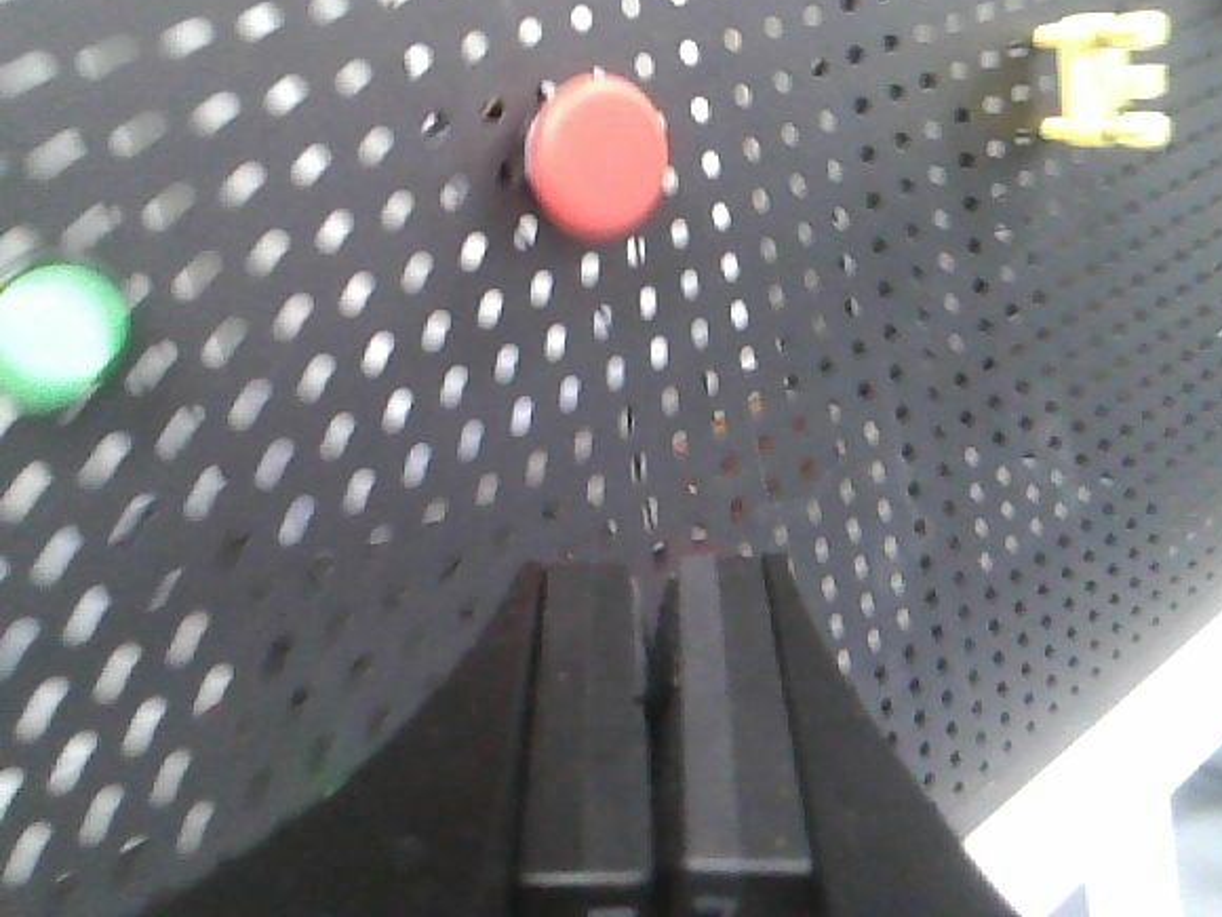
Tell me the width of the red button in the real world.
~3.8 cm
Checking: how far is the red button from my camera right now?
~25.1 cm
